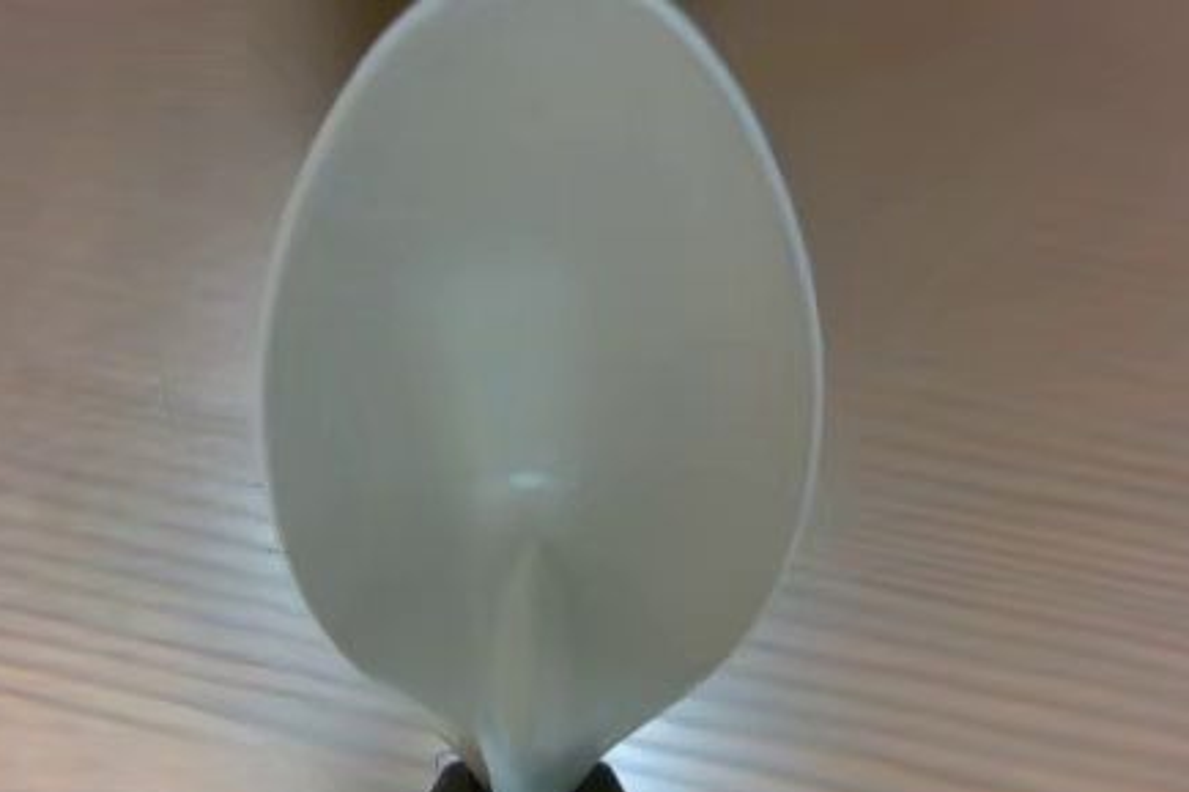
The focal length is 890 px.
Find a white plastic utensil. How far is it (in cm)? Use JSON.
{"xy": [543, 368], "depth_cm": 14.0}
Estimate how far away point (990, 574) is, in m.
0.168
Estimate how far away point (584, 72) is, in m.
0.128
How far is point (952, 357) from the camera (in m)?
0.149
